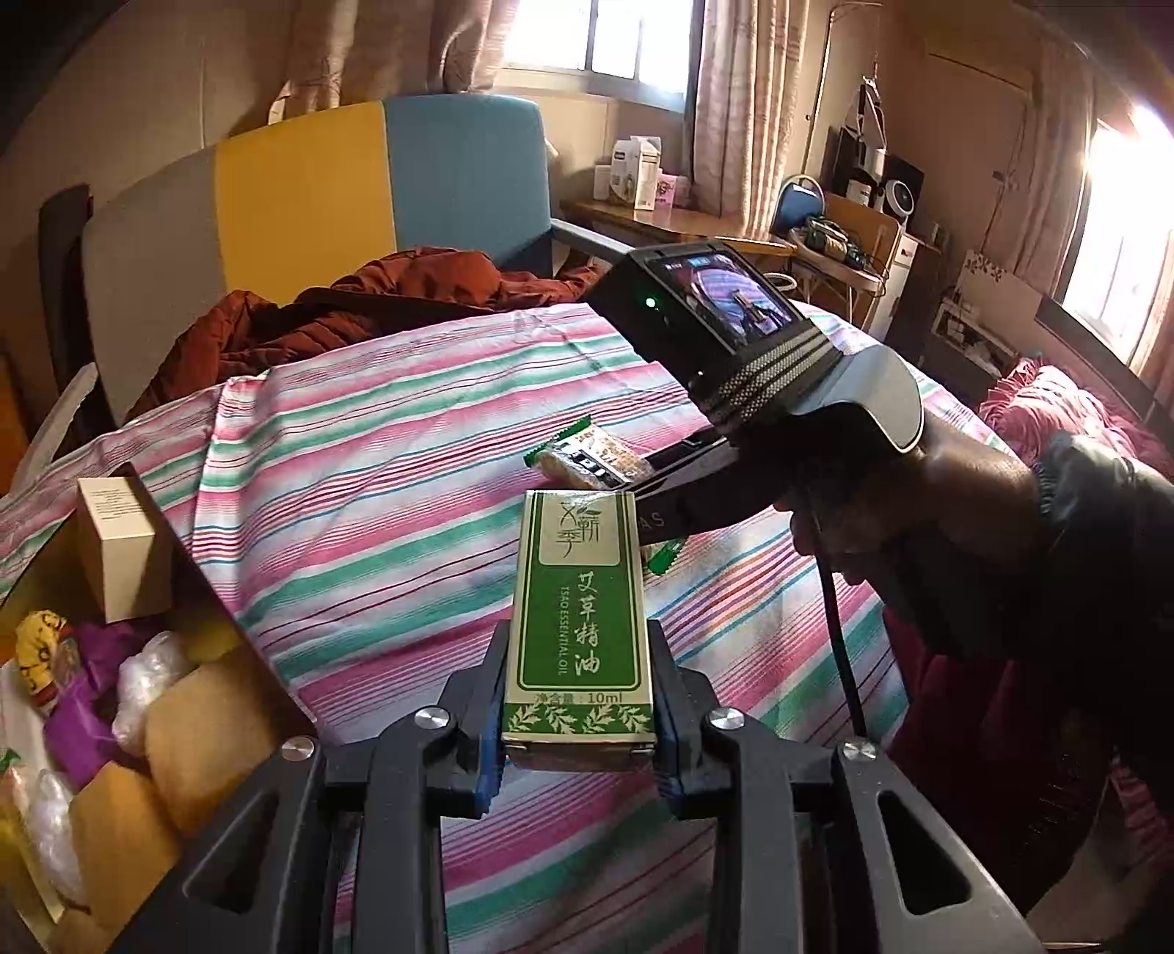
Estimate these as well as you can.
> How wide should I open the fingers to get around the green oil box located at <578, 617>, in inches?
1.2 in
